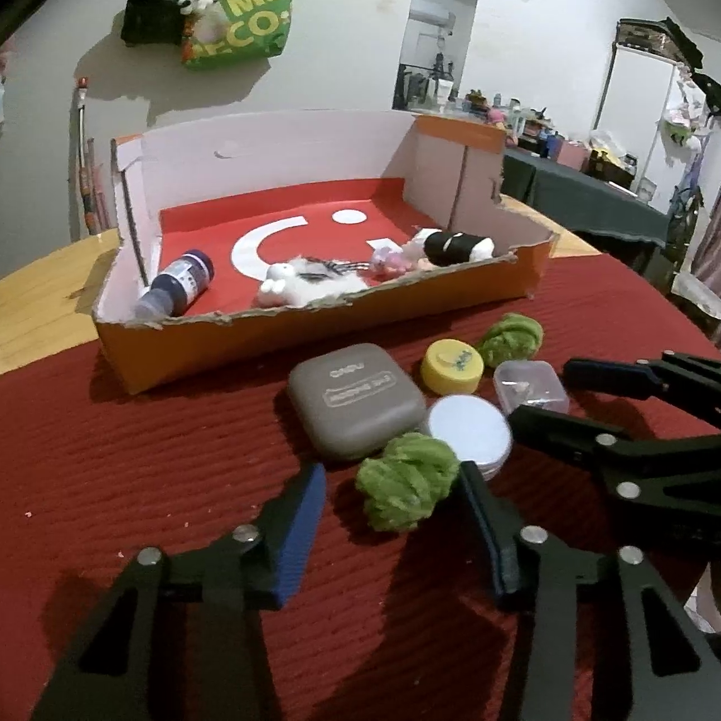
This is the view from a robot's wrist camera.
The vertical direction in the picture that takes the green tuft to the black-and-white roll is up.
Along the camera's depth axis, the black-and-white roll relative to the green tuft is farther.
